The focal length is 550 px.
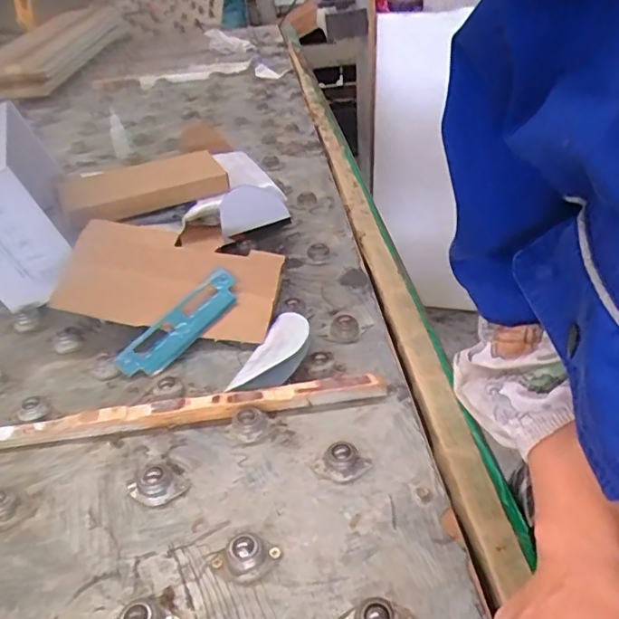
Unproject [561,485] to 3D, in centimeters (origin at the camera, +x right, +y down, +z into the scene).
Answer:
(13.6, 9.5, 29.7)

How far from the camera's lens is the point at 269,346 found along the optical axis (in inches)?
20.48

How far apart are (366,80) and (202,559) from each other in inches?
73.54

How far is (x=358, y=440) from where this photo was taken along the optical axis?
0.44 meters

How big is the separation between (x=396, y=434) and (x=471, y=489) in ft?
0.23

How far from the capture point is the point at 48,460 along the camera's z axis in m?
0.46

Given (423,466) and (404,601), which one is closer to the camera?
(404,601)

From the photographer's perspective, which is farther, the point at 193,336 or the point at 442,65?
the point at 442,65

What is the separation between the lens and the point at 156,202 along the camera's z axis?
27.50 inches

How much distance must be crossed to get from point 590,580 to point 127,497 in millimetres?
313

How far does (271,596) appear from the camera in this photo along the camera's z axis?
350mm

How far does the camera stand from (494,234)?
0.31 metres

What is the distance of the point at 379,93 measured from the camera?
6.348 feet

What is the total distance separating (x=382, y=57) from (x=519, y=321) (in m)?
1.73

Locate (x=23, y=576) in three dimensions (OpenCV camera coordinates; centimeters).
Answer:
(-19.4, 18.2, 37.5)

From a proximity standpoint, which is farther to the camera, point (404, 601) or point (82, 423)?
point (82, 423)

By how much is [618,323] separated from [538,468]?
16.5cm

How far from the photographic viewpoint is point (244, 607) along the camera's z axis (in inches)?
13.63

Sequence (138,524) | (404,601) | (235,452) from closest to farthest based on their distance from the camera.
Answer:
(404,601), (138,524), (235,452)

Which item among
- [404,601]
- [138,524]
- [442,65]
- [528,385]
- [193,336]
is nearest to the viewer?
[528,385]

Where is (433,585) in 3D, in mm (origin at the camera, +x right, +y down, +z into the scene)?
(78, 175, 349)

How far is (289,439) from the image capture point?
17.67 inches

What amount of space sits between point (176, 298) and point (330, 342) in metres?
0.18
